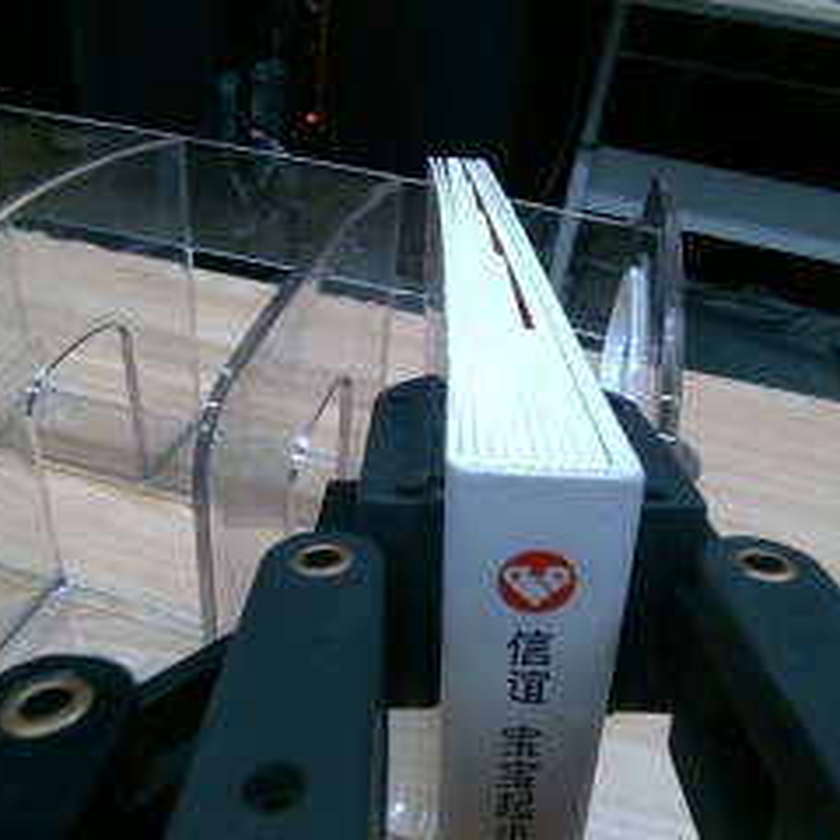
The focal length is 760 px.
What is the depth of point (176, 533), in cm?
27.8
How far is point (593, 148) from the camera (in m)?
1.602
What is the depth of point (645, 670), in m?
0.081
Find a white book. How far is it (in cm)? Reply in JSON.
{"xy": [544, 481], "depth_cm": 6.9}
